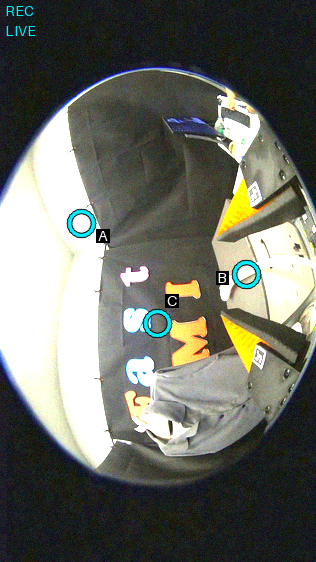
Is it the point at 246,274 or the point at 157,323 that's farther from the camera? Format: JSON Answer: {"estimate": "point at 157,323"}
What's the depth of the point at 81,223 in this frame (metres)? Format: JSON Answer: {"estimate_m": 1.50}
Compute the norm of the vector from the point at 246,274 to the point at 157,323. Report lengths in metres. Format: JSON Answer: {"estimate_m": 0.90}
